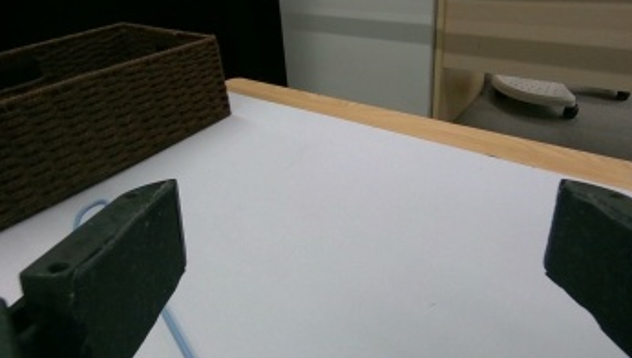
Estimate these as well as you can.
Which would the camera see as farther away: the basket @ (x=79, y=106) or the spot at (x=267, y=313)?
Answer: The basket @ (x=79, y=106), by depth.
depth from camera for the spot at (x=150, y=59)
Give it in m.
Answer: Around 0.484 m.
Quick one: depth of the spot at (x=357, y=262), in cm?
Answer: 33.2 cm.
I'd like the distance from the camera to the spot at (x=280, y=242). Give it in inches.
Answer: Depth: 14.2 in.
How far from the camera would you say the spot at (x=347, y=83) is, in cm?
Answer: Roughly 171.0 cm from the viewpoint.
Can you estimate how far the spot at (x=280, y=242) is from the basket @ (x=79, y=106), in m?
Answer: Close to 0.276 m.
